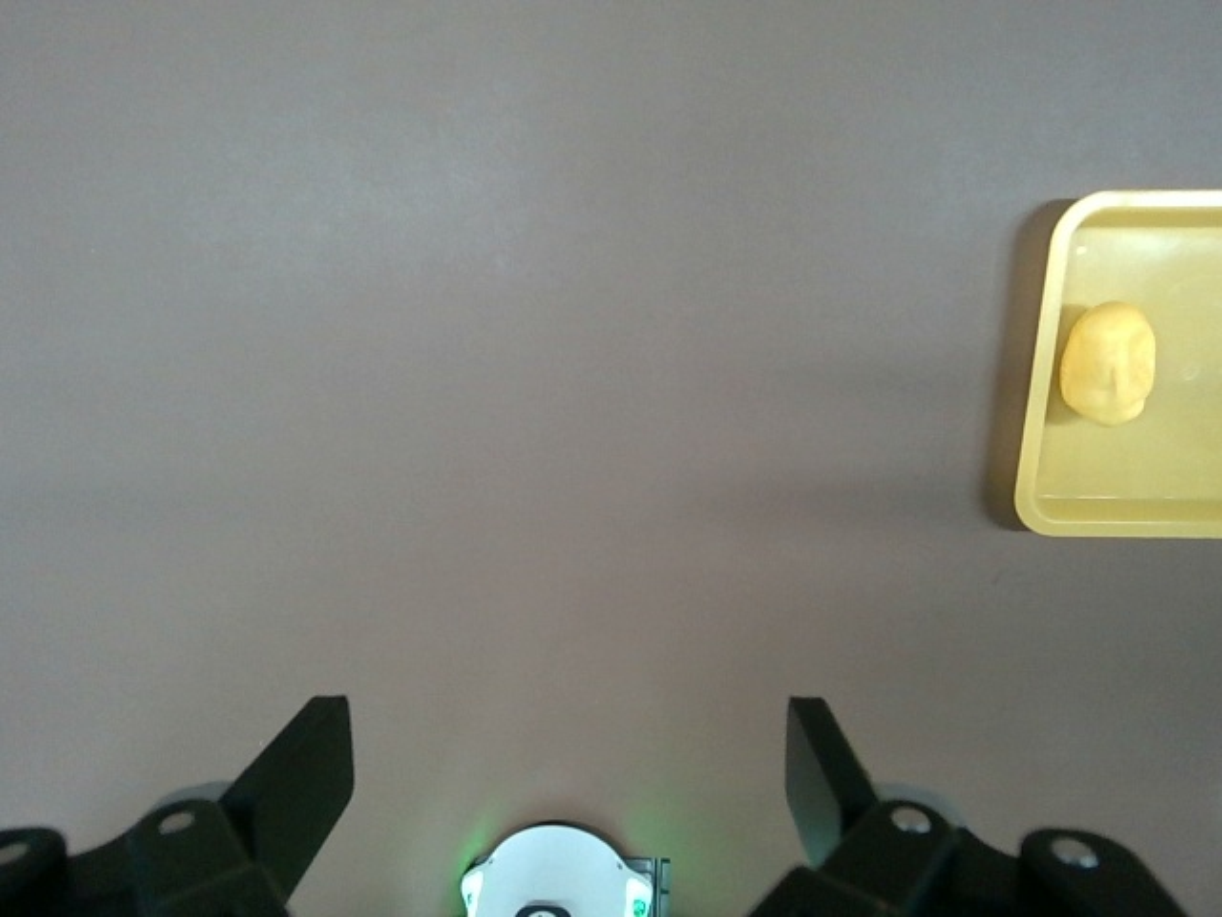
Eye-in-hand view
est. length of the small oblong yellow-orange potato near x=1110, y=348: 91 mm
